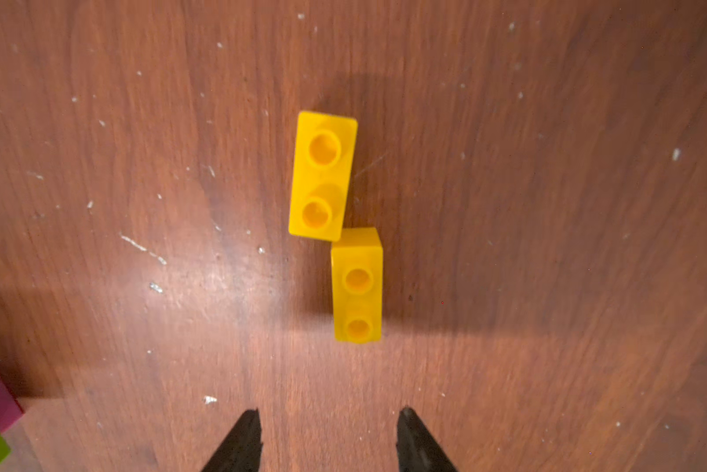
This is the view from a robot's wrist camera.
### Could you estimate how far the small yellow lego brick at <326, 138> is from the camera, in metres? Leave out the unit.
0.08

